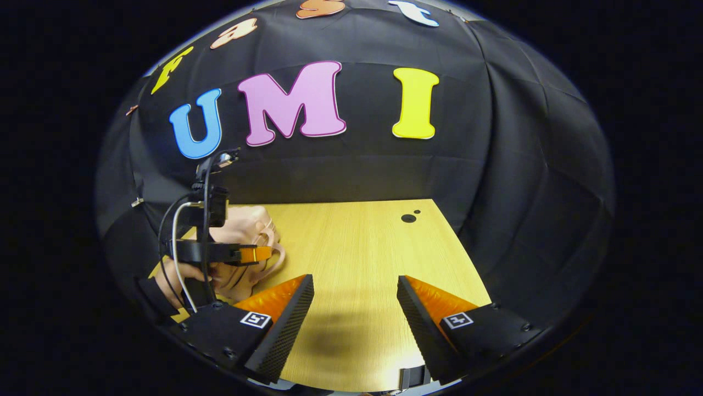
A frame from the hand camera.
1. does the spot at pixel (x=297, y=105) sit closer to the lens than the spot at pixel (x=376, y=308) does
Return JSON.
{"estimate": false}
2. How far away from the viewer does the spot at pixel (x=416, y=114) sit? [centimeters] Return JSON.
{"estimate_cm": 49.4}
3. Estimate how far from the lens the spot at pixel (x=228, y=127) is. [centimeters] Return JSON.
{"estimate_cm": 47.4}
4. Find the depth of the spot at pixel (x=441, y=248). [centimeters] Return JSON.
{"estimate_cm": 47.2}
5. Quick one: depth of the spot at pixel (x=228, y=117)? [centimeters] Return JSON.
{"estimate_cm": 44.7}
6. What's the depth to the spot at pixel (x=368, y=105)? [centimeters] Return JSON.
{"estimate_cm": 47.7}
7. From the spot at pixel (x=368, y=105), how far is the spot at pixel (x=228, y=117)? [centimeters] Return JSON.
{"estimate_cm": 50.5}
